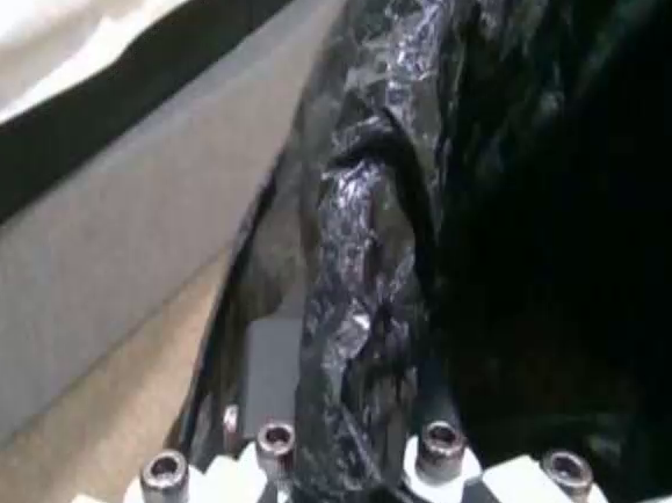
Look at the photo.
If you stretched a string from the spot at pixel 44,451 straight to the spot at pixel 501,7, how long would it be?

roughly 51.0 cm

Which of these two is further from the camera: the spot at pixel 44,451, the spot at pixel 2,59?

the spot at pixel 44,451

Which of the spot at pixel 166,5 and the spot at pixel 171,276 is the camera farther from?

the spot at pixel 171,276

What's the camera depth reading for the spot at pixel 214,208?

roughly 68.7 cm

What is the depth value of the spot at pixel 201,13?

roughly 58.1 cm

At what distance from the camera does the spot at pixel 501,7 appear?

roughly 13.8 cm

